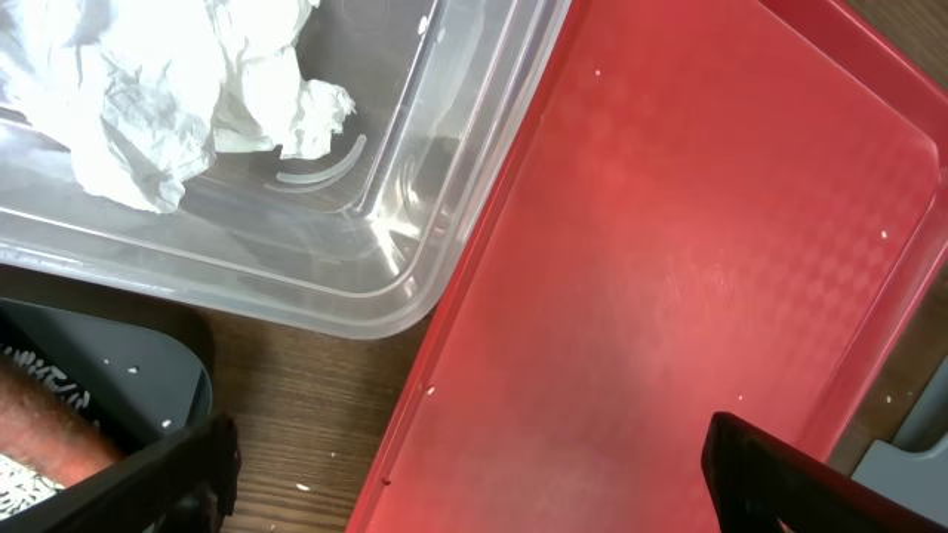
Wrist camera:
- If the gripper moves 5cm in the direction it points, is it still short of the rough orange-brown carrot stick at pixel (x=51, y=441), or not?
1. Yes 2. No
- 1
- What direction, left or right, puts the gripper in line with the rough orange-brown carrot stick at pixel (x=51, y=441)?
1. right 2. left
- 2
